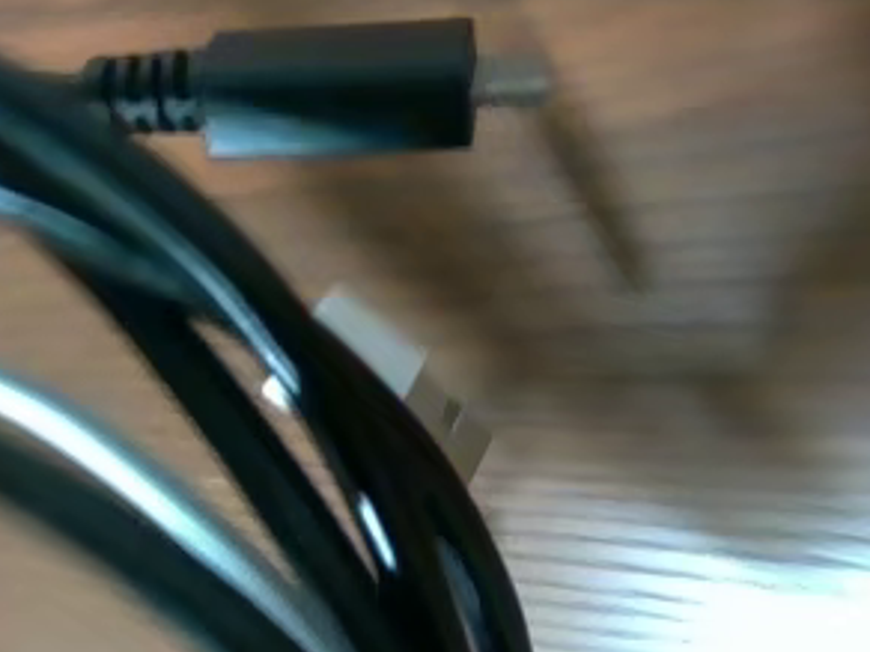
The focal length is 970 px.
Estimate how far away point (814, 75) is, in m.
0.112
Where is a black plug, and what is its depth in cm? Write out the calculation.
Location: (329, 90)
Edges: (309, 26), (317, 157)
Size in the image = √((317 − 309)² + (157 − 26)²) = 131 px
Actual size ≈ 1.5 cm
Distance from the camera = focal length × actual size ÷ size in the image = 970 × 1.5 ÷ 131 = 11.1 cm
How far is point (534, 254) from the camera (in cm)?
13.7
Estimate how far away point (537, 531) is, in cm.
15.1
